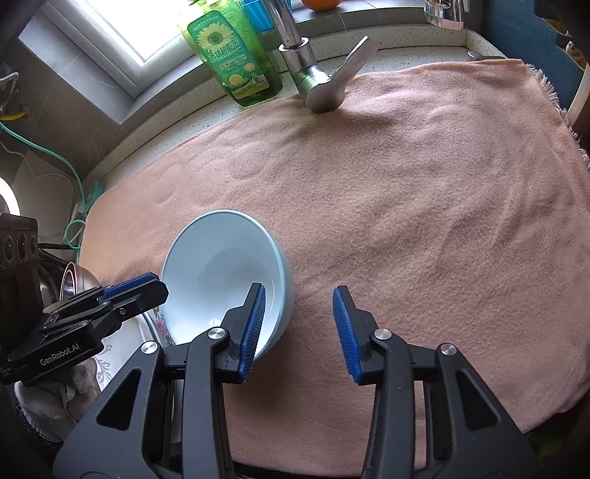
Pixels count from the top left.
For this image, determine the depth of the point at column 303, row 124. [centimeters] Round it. 22
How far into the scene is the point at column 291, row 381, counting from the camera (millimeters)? 157
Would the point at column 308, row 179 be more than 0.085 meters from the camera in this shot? yep
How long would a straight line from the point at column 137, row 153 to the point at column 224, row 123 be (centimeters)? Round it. 34
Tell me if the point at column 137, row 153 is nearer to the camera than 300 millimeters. nope
